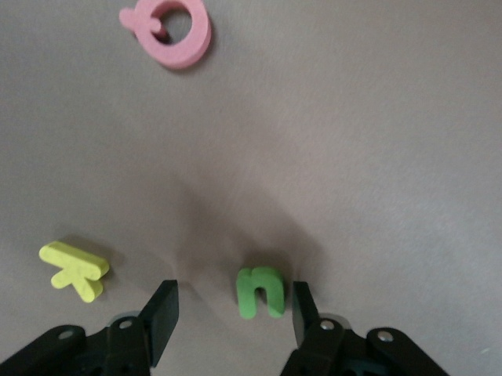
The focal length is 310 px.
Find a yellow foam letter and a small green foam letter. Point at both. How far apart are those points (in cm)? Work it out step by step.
Yellow foam letter: at (74, 269), depth ≈ 15.2 cm
Small green foam letter: at (246, 294), depth ≈ 14.5 cm
Gap in the image plane ≈ 8.7 cm
Depth gap = 15.2 − 14.5 = 0.7 cm
Total distance = √(gap in the image plane² + depth gap²) = √(8.7² + 0.7²) = 8.7 cm
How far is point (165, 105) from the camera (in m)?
0.141
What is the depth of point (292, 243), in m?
0.149
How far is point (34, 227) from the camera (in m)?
0.157
